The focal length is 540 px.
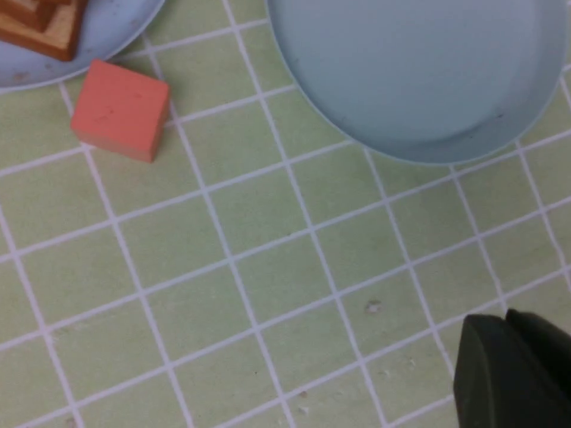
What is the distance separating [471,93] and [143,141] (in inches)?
7.87

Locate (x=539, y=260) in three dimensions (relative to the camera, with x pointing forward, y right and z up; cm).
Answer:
(32.8, 15.6, -2.8)

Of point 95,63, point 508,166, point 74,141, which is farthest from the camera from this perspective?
point 508,166

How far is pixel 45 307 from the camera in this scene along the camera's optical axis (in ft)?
0.871

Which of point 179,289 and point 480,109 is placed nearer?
point 179,289

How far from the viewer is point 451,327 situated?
0.310 m

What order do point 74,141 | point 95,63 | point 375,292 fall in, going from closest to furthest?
point 95,63 → point 74,141 → point 375,292

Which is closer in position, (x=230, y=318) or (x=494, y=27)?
(x=230, y=318)

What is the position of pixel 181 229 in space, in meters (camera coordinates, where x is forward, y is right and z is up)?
(0.284, -0.055, -0.008)

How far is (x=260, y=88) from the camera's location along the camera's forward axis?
302 mm

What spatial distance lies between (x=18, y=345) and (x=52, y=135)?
4.10 inches

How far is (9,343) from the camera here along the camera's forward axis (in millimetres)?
260

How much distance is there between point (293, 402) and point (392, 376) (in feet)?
0.191

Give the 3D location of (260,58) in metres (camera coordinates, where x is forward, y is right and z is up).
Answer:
(0.305, -0.014, 0.088)

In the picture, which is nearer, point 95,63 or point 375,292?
point 95,63

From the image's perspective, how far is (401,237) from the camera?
310mm

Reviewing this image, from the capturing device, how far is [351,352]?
296 mm

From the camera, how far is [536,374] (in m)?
0.092

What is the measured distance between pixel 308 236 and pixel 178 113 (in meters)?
0.097

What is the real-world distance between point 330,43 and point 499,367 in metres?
0.252

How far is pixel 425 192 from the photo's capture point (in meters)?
0.317

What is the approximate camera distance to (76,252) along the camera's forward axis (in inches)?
10.68
